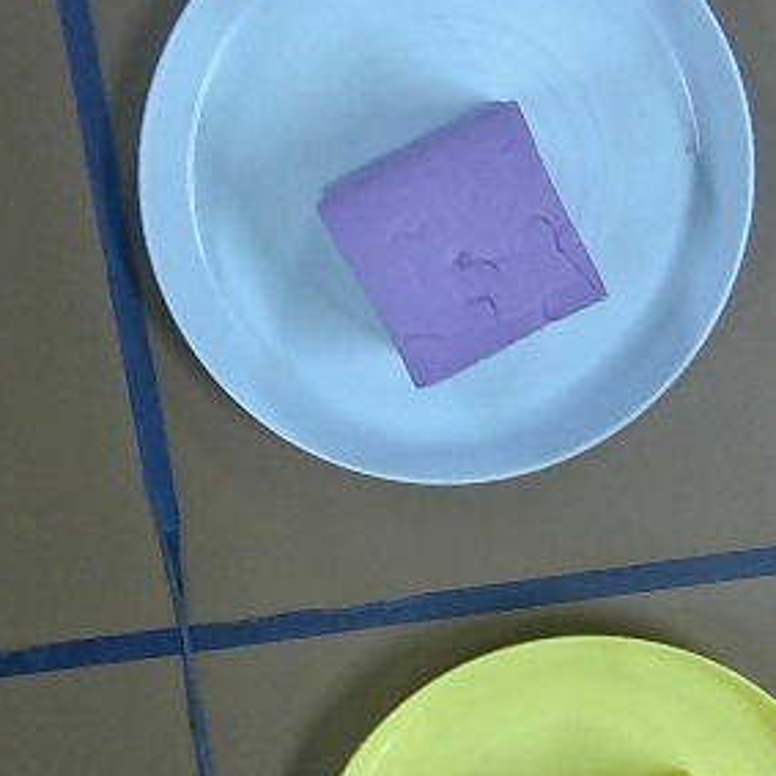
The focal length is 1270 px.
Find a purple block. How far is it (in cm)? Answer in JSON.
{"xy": [459, 242], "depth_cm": 33.8}
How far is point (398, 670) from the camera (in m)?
0.43
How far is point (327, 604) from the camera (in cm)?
43.0
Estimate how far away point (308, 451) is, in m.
0.40
